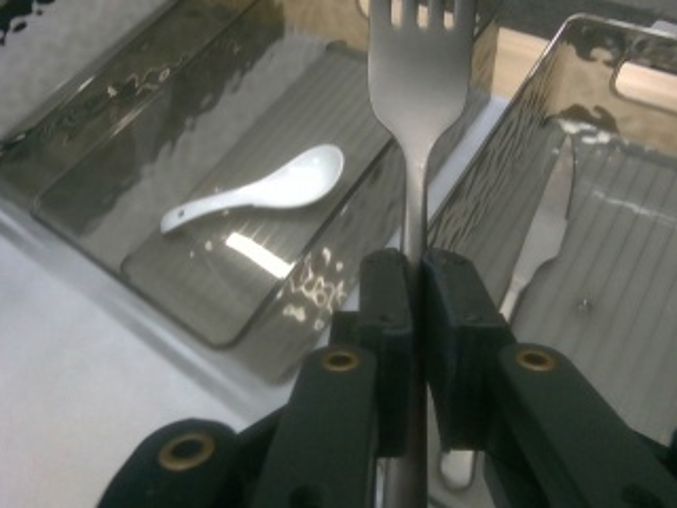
From where this photo was taken, how far away is the spot at pixel (x=72, y=403)?
=> 11.1 in
Judge whether the spot at pixel (x=565, y=183) lies more than 6 in away from the camera. Return a boolean.
=> true
Which of the spot at pixel (x=316, y=227) and the spot at pixel (x=620, y=369) is at the greater distance from the camera?
=> the spot at pixel (x=316, y=227)
Farther one, the spot at pixel (x=604, y=477) or the spot at pixel (x=403, y=100)?
=> the spot at pixel (x=403, y=100)
What distance is there between the spot at pixel (x=72, y=403) and the spot at pixel (x=620, y=369)?
=> 12.1 in
is the camera less than 6 in away from the spot at pixel (x=635, y=282)
Return a boolean.
=> false
